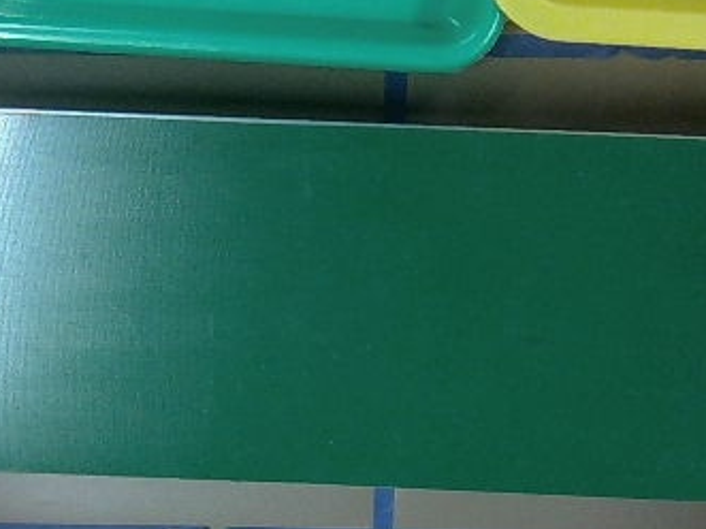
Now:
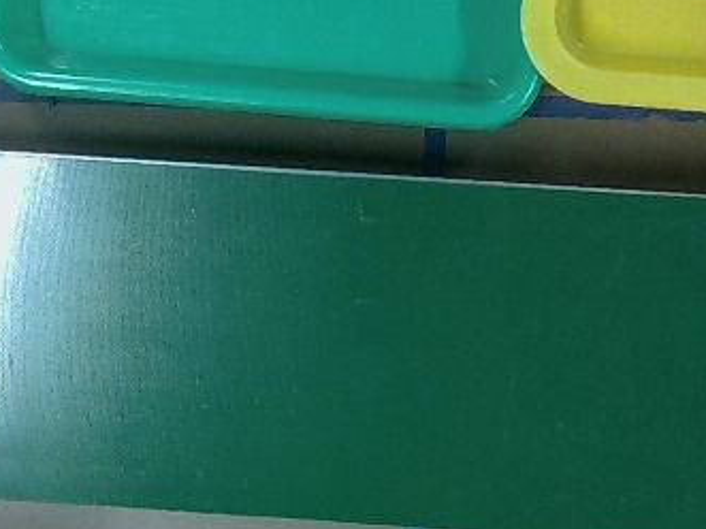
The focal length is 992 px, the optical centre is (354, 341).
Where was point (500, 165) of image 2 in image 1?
[465, 109]
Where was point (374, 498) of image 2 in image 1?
[342, 458]
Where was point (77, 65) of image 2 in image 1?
[17, 12]
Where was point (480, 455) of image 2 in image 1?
[450, 411]
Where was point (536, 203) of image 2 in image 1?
[502, 148]
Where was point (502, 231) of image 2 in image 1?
[467, 178]
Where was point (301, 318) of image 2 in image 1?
[261, 275]
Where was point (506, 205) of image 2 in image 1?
[471, 151]
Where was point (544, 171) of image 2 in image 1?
[511, 115]
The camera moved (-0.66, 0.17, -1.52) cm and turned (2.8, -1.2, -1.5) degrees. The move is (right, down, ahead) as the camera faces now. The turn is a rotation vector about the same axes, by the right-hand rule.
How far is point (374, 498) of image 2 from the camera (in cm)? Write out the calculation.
Same point in image 1: (342, 458)
Lens distortion: small
With the camera's turn undone = (342, 458) rotated by (-2.8, 1.2, 1.5) degrees = (359, 507)
Disparity in x = 359 - 374 = -15 px
Pixels from centre = 359 - 354 = 5 px
Depth = (focal length * move right - pixels from centre * move ahead) / disparity = (992 * (-0.66) - 5 * (-1.52)) / (-15) = (-654.72 - (-7.6)) / (-15) = -647.12 / (-15) = 43.1 cm
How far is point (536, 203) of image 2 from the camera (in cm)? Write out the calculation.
Same point in image 1: (502, 148)
Lens distortion: small
With the camera's turn undone = (502, 148) rotated by (-2.8, 1.2, 1.5) degrees = (526, 201)
Disparity in x = 526 - 536 = -10 px
Pixels from centre = 526 - 354 = 172 px
Depth = (focal length * move right - pixels from centre * move ahead) / disparity = (992 * (-0.66) - 172 * (-1.52)) / (-10) = (-654.72 - (-261.44)) / (-10) = -393.28 / (-10) = 39.3 cm
